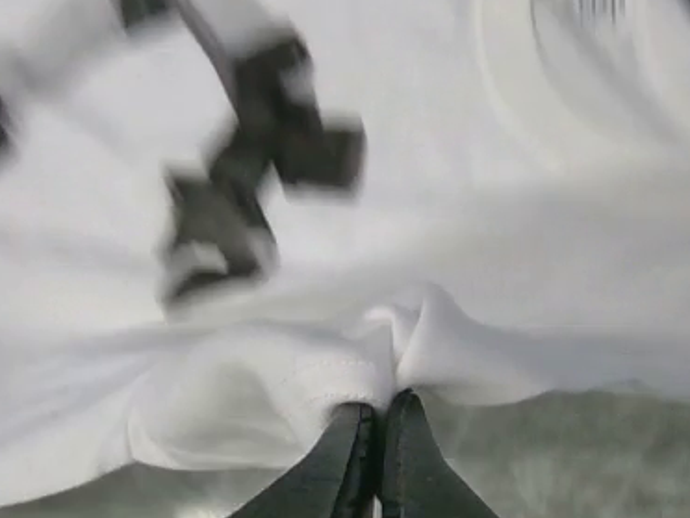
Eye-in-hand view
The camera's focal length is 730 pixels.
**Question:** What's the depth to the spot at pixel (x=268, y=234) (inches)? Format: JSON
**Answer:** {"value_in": 14.3}

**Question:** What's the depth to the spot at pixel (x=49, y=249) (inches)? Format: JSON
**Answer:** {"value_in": 16.0}

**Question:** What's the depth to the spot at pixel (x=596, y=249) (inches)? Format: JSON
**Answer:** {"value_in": 12.2}

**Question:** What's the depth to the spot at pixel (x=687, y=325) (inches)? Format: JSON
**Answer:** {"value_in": 11.6}

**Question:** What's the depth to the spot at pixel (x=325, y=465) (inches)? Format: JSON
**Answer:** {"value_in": 4.0}

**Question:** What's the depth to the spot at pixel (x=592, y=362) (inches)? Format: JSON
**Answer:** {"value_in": 12.0}

